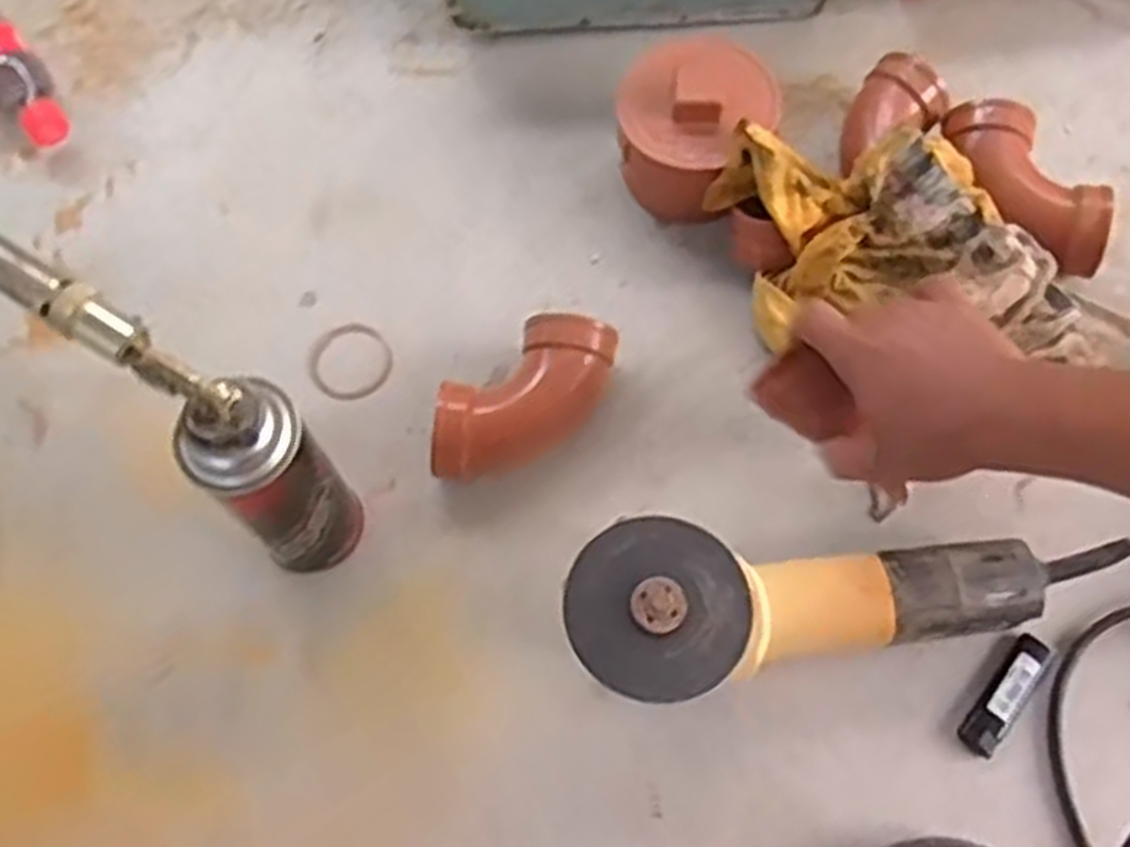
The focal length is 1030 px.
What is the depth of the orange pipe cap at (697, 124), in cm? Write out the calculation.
Endpoints: (697, 36), (697, 221)
Physical span ~ 13.2 cm
Span in the image = 221 - 36 = 185 px
Depth = focal length * physical span / span in the image = 1030 * 13.2 / 185 = 73.5 cm
